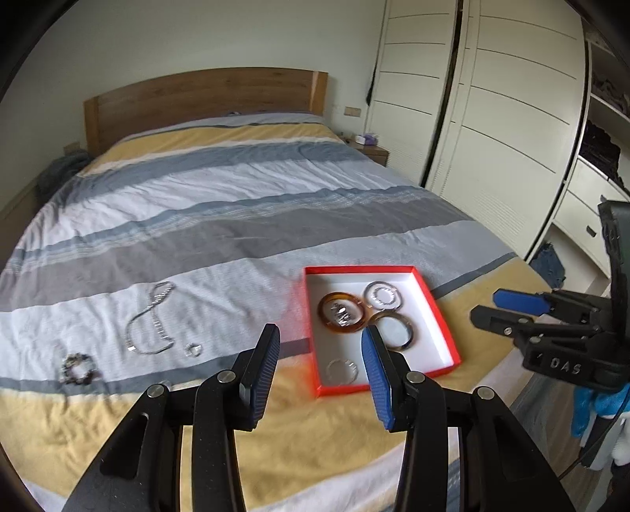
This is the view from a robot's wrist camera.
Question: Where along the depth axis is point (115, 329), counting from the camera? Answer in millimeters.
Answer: About 272 mm.

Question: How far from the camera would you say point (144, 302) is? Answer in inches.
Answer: Its depth is about 12.6 in.

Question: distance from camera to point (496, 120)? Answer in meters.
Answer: About 0.930 m.

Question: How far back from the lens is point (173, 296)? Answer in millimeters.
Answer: Its depth is about 344 mm.

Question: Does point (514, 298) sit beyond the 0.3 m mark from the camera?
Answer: no

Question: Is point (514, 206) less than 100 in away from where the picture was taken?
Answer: yes

